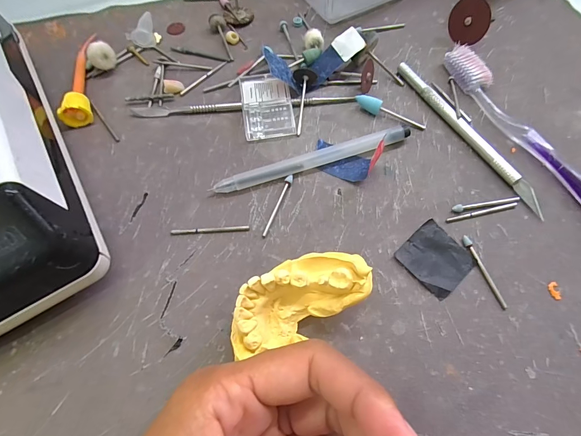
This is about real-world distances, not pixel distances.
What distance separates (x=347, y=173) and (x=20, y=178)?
153 mm

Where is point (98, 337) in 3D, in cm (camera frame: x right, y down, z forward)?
(-9.4, 5.9, 17.5)

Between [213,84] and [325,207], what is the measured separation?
5.00 inches

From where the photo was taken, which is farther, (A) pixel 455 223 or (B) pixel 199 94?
(B) pixel 199 94

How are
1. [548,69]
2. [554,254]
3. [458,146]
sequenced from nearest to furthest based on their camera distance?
[554,254] < [458,146] < [548,69]

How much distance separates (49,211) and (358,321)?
0.14 metres

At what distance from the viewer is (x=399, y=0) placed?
0.28m

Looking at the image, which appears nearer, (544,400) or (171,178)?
(544,400)

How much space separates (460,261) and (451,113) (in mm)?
100

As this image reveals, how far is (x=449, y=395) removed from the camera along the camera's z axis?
149 millimetres

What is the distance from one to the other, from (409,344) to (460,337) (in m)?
0.03

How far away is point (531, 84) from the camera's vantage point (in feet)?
0.74

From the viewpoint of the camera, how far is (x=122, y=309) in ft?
0.59

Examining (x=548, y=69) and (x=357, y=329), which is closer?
(x=357, y=329)

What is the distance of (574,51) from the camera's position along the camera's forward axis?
23.4cm

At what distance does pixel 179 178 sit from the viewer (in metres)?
0.21

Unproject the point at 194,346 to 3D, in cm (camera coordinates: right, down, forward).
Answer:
(-4.6, 6.3, 16.9)

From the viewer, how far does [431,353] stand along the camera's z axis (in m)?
0.16

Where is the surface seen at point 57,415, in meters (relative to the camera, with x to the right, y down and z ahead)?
(-0.104, 0.089, 0.161)

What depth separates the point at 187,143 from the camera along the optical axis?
0.734 ft

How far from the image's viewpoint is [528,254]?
17.2 centimetres

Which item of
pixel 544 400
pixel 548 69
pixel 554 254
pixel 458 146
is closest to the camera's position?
pixel 544 400

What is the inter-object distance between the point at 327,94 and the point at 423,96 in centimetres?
6.7
